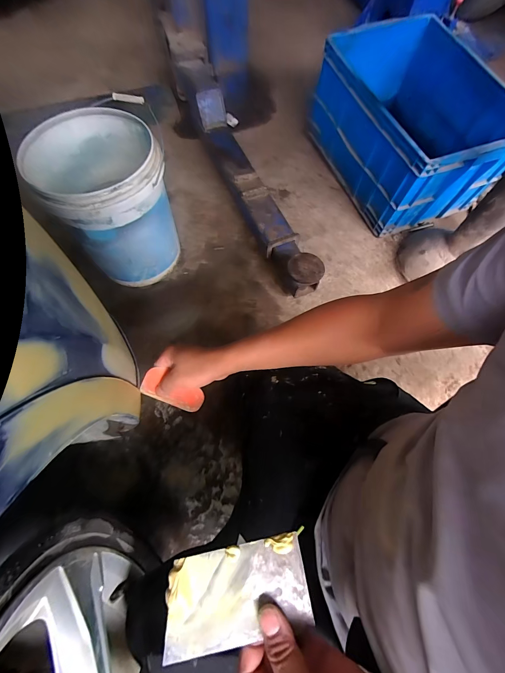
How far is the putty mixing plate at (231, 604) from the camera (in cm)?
24.8
